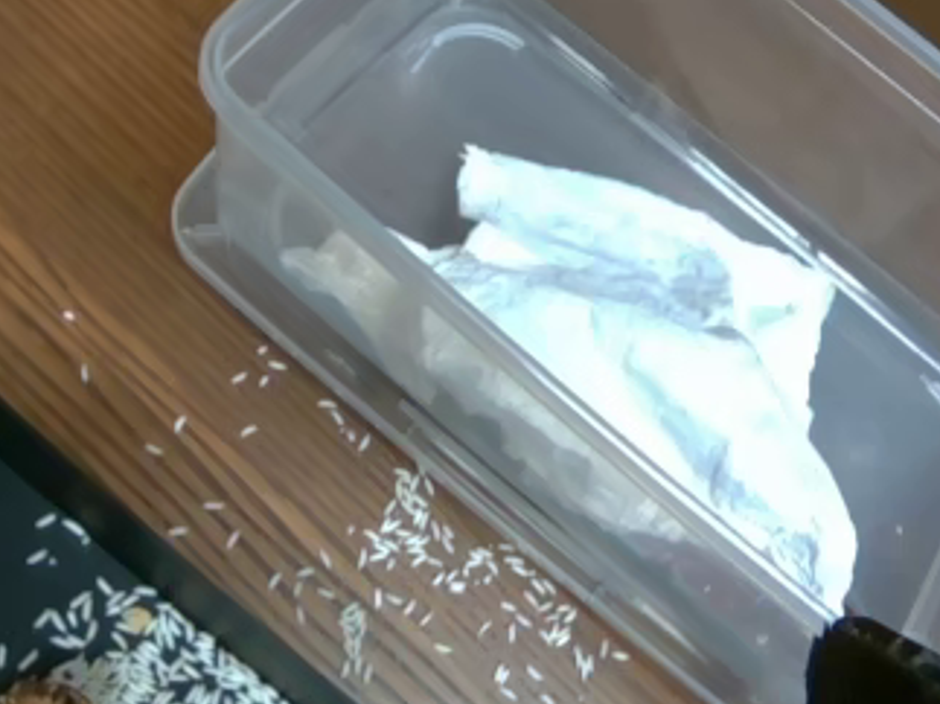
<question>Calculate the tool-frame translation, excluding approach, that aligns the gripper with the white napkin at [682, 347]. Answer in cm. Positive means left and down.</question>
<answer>[-10.0, 6.6]</answer>
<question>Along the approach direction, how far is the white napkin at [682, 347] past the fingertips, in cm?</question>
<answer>19.2</answer>
